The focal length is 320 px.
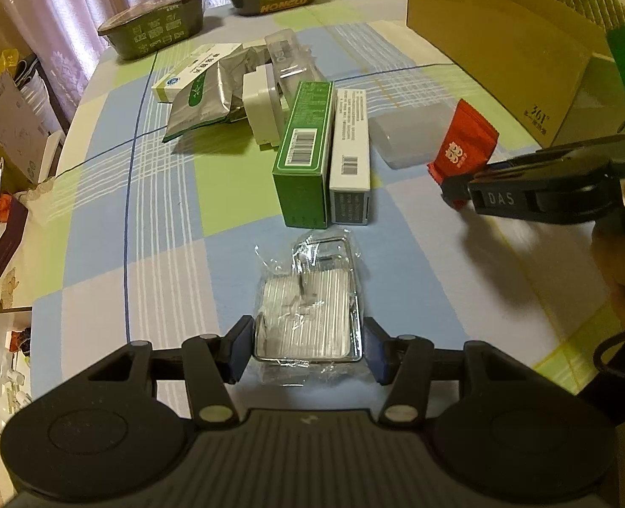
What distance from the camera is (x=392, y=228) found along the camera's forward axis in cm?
22.9

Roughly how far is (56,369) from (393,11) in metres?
0.724

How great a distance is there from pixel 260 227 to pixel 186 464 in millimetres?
202

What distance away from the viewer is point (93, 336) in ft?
0.648

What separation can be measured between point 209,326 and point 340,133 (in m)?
0.169

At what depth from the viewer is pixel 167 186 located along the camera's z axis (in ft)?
0.875

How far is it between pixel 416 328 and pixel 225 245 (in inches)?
5.79

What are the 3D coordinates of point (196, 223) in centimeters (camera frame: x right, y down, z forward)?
(-9.4, -2.4, 24.4)

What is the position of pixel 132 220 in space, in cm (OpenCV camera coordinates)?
(-16.2, -2.9, 25.0)

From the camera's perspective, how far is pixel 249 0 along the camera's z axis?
435 mm

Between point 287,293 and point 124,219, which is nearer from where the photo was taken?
point 287,293

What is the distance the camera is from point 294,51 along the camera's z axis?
248 millimetres

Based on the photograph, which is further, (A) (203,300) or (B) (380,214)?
(B) (380,214)

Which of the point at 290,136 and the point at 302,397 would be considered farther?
the point at 290,136

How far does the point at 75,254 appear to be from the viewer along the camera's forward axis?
0.779 ft

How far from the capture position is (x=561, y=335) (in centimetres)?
17.4

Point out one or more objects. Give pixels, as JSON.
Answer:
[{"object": "clear-wrapped metal hook pack", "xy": [307, 310]}]

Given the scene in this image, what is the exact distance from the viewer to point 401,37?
0.396m
